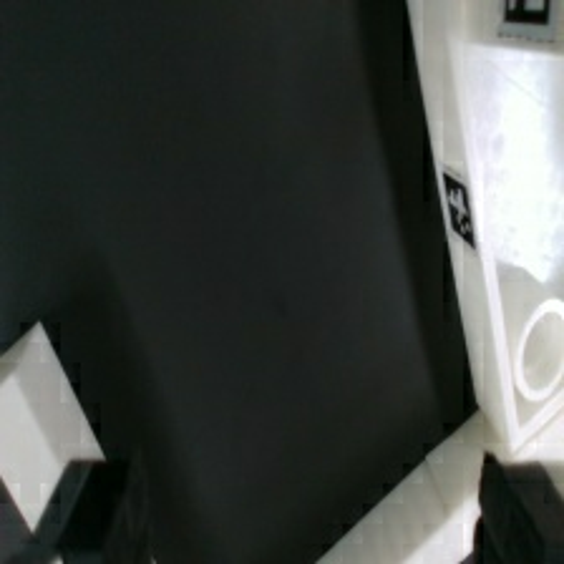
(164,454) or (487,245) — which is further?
(164,454)

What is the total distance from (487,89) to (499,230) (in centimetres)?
4.5

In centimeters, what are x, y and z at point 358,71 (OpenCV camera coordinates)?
(3.5, -5.5, 18.9)

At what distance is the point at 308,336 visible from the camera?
0.696 ft

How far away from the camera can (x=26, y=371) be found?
0.547ft

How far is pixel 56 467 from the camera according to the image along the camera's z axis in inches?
6.71

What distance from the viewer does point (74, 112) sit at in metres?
0.17

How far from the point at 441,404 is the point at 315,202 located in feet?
0.35

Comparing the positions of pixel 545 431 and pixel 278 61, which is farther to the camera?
pixel 545 431

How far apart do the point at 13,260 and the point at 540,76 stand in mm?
258

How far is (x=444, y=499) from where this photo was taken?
8.82 inches

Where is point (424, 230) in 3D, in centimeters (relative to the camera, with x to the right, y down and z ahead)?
(7.4, -1.4, 21.2)

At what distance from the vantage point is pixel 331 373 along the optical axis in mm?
219

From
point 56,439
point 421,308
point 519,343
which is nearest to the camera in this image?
point 56,439

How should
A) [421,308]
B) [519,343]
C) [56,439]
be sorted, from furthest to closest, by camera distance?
[421,308] > [519,343] > [56,439]

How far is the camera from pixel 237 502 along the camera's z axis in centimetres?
22.4

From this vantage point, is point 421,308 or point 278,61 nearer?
point 278,61

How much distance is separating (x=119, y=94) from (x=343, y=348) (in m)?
0.13

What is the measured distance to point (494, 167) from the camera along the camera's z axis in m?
0.21

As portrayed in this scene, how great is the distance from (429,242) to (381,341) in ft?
0.13

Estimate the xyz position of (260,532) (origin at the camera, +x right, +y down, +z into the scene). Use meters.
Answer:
(-0.015, 0.083, 0.231)

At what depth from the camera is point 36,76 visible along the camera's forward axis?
0.544ft

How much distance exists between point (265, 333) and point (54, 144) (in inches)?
4.24
